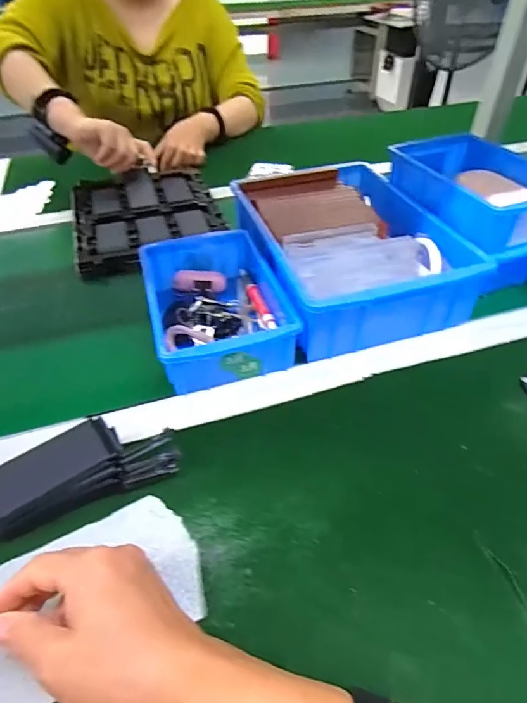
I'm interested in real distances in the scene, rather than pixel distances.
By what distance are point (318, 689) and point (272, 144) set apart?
94.7 centimetres

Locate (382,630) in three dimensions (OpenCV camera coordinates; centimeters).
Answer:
(7.6, 17.8, 27.5)

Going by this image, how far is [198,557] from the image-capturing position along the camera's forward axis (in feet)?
1.022

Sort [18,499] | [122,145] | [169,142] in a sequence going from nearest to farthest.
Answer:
[18,499]
[122,145]
[169,142]

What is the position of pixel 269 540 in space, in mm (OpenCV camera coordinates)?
(4, 140, 320)

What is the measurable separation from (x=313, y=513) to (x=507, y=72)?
78.6 cm

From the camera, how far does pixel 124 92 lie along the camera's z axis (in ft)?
2.836

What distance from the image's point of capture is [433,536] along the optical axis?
31.2 centimetres

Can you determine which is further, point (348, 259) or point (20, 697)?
point (348, 259)

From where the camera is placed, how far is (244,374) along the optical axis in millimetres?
427

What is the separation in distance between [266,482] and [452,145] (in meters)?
0.504

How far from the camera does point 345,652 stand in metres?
0.268

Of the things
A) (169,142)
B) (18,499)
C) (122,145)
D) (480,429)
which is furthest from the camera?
(169,142)

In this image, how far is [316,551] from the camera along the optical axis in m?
0.311

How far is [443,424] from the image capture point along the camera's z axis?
385 mm

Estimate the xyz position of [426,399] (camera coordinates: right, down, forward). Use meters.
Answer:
(0.154, 0.045, 0.407)

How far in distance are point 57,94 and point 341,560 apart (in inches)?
29.25

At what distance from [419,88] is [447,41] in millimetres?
122

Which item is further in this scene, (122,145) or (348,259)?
(122,145)

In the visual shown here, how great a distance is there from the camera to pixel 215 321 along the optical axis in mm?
445

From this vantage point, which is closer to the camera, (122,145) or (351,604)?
(351,604)

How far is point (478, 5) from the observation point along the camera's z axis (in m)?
0.989

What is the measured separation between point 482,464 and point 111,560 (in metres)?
0.290
